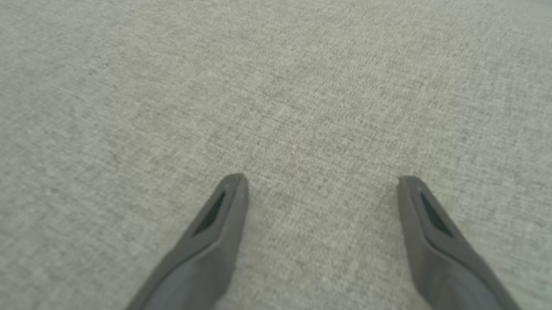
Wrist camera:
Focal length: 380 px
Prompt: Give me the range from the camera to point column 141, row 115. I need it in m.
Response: 0.13m

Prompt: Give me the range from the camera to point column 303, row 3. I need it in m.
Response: 0.19m

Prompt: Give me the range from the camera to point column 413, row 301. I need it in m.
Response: 0.08m

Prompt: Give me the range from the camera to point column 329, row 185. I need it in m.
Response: 0.10m

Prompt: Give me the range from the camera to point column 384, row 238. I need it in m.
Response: 0.09m

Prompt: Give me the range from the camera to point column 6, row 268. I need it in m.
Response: 0.09m

